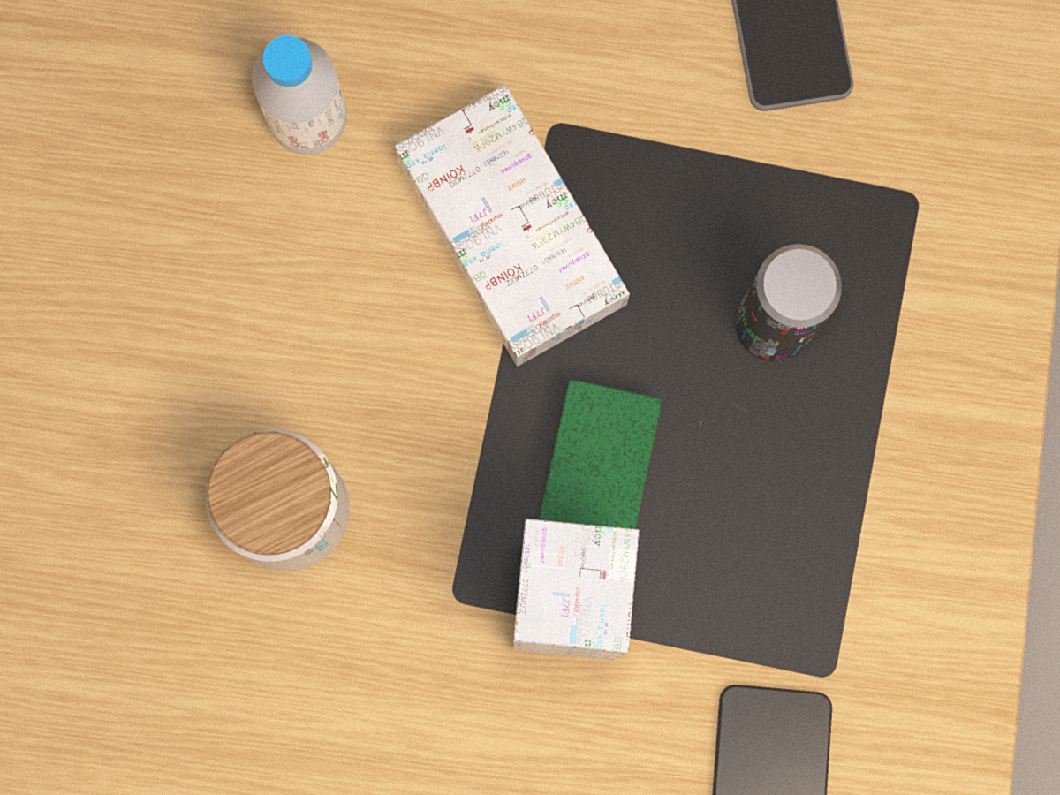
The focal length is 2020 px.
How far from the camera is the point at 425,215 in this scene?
1.40 metres

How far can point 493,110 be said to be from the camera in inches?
53.91

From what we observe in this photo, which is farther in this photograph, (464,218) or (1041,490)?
(1041,490)

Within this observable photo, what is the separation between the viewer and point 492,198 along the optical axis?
1.36 meters

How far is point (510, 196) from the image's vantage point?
1.36 meters

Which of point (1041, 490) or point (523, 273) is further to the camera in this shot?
point (1041, 490)

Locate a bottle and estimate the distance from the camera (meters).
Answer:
(299, 94), 1.301 meters

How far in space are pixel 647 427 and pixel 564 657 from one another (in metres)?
0.16

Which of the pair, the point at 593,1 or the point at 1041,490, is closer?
the point at 593,1

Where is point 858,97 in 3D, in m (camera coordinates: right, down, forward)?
(0.229, -0.209, 1.413)

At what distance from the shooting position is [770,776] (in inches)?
52.51

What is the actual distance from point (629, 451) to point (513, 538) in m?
0.10

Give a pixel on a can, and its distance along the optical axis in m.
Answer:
(788, 302), 1.253 m

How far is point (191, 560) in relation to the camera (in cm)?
136.1

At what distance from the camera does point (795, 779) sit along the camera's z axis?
4.375 feet

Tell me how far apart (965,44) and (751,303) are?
28.1cm

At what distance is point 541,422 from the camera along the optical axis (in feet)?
4.51

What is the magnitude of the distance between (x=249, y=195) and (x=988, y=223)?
51.2 cm

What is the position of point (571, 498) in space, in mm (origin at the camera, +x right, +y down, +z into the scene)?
(27, 67, 1335)
